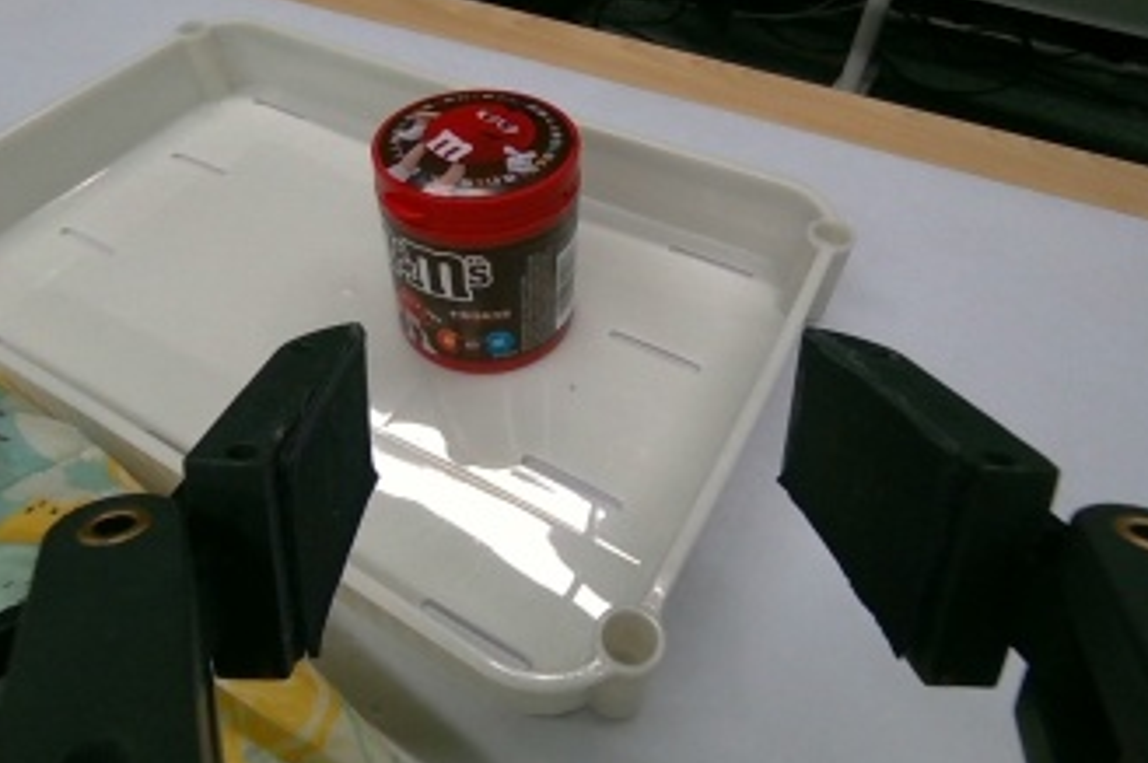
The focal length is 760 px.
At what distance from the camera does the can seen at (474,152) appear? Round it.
22 cm
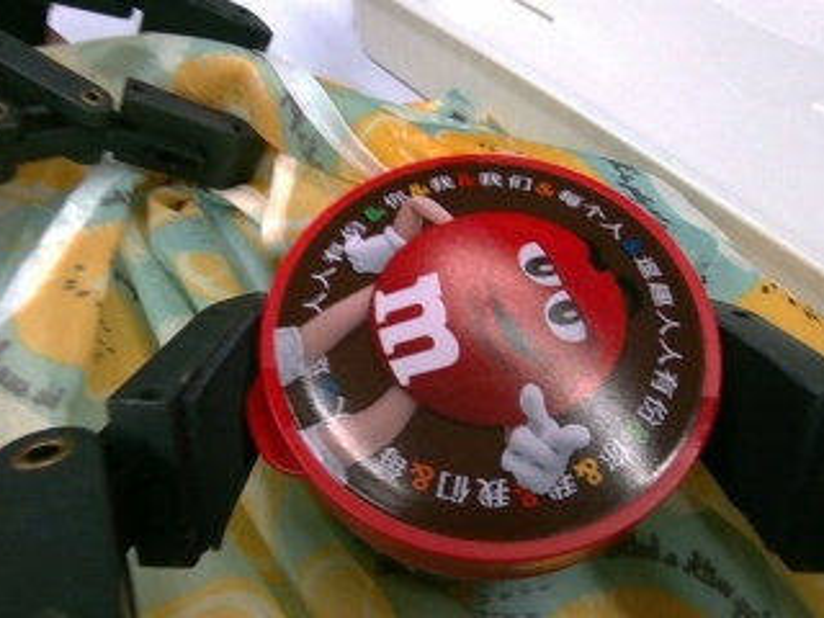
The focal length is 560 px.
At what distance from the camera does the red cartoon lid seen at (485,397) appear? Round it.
8 cm
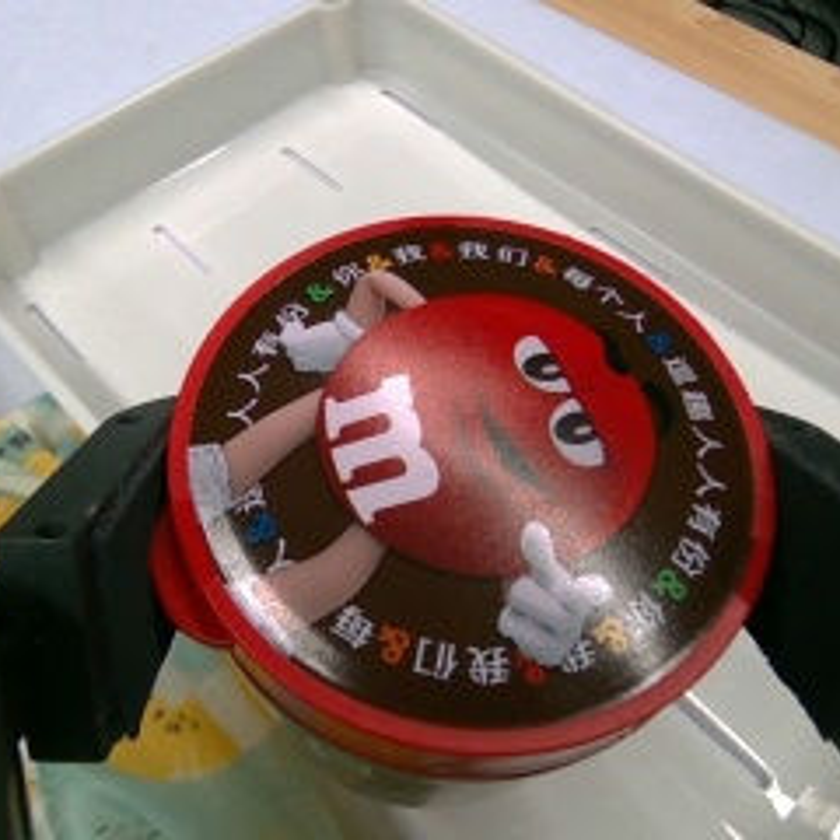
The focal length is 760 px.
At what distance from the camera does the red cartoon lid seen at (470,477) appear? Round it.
9 cm
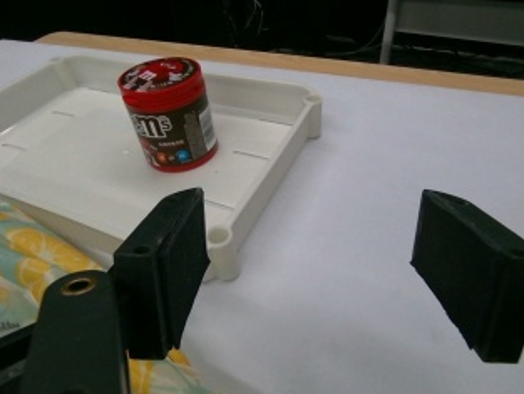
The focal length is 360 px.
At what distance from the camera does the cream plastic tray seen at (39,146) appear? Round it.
35 cm
